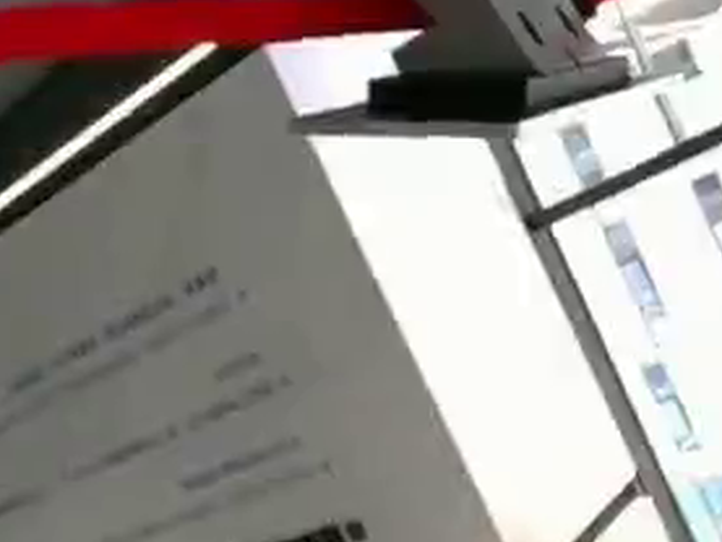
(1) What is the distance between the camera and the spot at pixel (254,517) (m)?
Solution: 3.67 meters
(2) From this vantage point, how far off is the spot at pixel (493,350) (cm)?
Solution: 358 centimeters
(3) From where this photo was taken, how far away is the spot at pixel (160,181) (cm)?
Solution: 359 centimeters
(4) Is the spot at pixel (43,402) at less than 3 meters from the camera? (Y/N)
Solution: N
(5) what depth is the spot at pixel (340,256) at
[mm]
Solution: 3268 millimeters
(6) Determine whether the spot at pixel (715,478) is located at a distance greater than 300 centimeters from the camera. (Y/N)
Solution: Y
